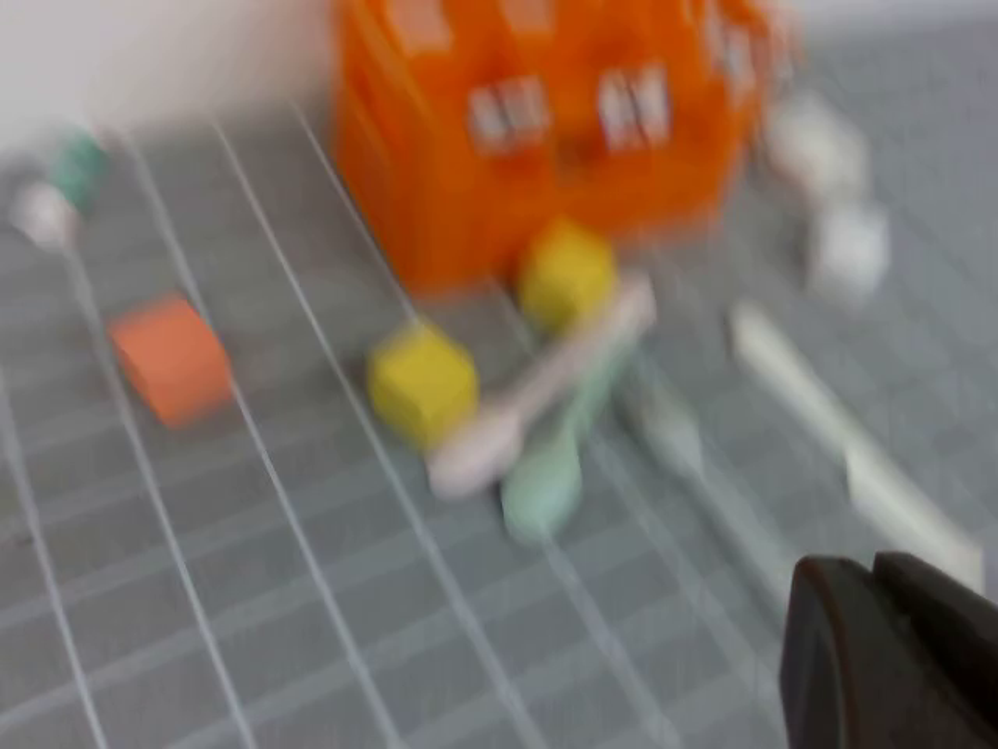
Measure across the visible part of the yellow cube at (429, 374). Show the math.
Physical size: about 5.1 cm
Edge pixels: (384, 420), (458, 346)
Size in the image = sqrt((458 - 384)^2 + (420 - 346)^2) = 105 px
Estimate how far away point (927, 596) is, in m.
0.10
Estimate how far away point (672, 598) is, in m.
0.41
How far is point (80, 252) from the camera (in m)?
0.48
